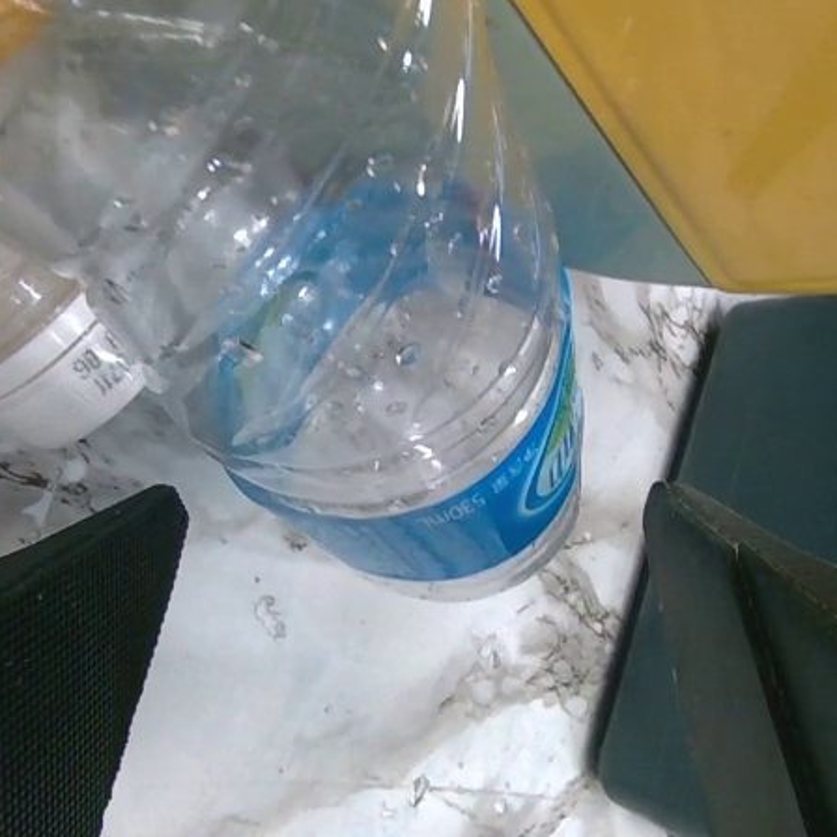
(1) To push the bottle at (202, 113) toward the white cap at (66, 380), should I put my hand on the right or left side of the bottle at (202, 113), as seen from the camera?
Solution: right
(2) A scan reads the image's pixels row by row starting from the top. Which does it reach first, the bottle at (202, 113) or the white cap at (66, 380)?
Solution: the bottle
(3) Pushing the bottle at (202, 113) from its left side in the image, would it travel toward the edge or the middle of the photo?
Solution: the middle
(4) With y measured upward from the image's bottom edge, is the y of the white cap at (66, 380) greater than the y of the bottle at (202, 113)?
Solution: no
